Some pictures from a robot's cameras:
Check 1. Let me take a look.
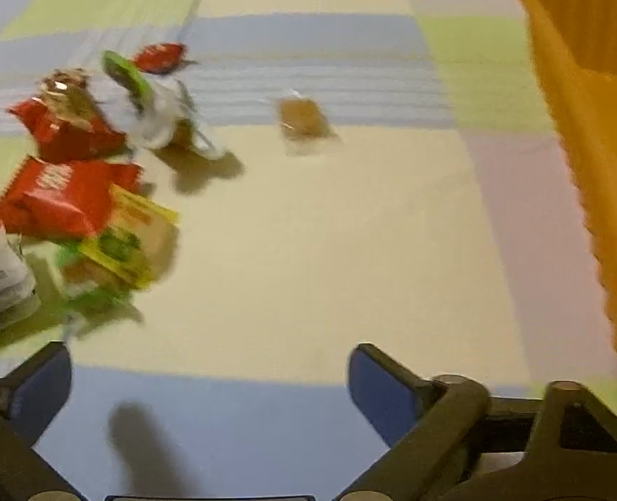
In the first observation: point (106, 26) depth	0.374 m
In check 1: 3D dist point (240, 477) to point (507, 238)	0.143 m
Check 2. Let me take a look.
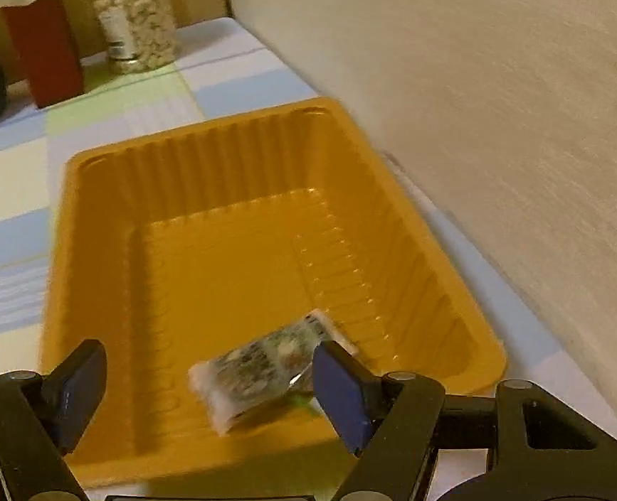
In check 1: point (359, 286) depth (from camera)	0.203 m
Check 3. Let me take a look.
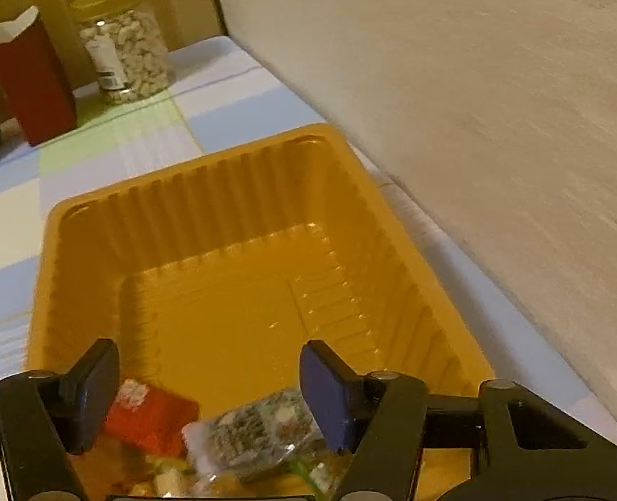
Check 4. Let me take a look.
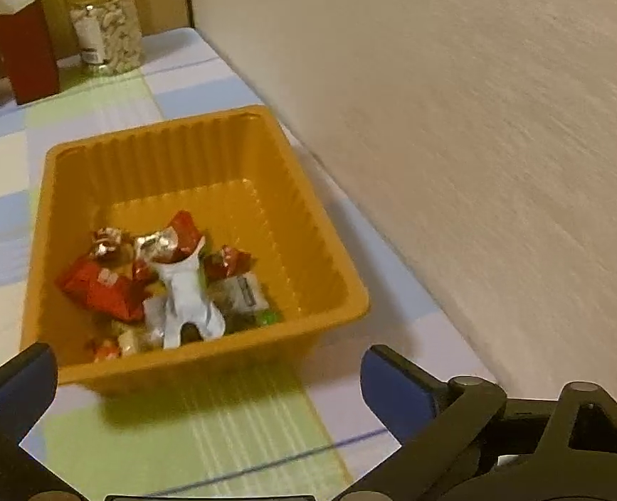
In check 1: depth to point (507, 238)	0.217 m
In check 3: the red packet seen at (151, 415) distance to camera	0.257 m
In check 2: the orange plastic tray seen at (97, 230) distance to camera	0.349 m
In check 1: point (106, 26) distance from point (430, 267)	0.322 m
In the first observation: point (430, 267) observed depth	0.208 m
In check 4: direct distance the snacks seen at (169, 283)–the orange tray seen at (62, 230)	0.112 m
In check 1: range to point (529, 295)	0.197 m
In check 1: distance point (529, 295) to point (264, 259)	0.107 m
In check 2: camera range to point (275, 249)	0.377 m
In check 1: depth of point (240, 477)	0.154 m
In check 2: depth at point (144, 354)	0.314 m
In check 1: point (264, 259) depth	0.212 m
